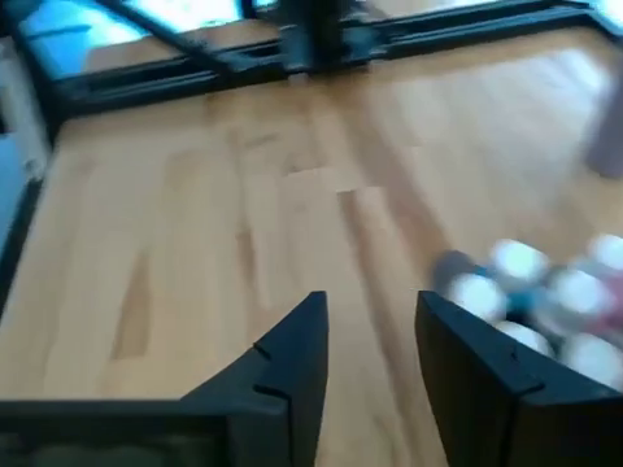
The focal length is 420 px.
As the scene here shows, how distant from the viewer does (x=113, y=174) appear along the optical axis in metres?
0.48

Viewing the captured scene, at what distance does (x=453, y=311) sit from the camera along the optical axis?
0.09 meters

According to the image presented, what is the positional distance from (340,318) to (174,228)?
192 mm

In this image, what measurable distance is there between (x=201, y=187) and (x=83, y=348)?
18.8cm

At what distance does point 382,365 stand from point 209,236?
204 millimetres

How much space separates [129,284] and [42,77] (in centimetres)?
30.4

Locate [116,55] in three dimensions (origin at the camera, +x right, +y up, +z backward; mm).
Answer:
(-285, 261, -630)

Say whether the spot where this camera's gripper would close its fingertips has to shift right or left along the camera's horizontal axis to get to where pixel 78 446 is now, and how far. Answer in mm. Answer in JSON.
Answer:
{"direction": "left", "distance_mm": 37}

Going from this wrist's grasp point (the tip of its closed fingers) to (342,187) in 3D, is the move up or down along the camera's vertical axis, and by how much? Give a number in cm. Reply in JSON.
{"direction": "up", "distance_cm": 6.5}

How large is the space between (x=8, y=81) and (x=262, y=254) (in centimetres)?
35.8

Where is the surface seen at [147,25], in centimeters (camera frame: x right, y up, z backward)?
(-18.8, 23.9, -49.2)

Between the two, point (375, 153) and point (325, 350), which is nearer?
point (325, 350)

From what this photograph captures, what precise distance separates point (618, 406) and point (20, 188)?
1.886 ft

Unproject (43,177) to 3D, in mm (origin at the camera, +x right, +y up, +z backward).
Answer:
(-304, 64, -494)

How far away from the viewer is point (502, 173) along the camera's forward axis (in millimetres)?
414

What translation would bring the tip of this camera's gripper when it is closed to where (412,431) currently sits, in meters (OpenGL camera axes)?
(0.051, -0.117, -0.174)

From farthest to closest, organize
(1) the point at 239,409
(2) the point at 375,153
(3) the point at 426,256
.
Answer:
(2) the point at 375,153
(3) the point at 426,256
(1) the point at 239,409

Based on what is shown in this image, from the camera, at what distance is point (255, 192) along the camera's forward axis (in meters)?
0.44

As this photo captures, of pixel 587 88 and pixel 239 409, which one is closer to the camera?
pixel 239 409

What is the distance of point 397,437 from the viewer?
0.28 m

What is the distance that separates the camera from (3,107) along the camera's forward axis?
1.592 feet

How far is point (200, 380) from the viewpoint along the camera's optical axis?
0.32m

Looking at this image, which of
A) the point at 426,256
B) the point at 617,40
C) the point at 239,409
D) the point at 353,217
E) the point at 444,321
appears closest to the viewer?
the point at 239,409

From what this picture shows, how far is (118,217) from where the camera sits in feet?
1.45

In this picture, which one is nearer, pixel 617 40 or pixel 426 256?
pixel 426 256

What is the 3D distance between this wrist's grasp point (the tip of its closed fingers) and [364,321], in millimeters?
236

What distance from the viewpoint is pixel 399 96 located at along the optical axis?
1.676 ft
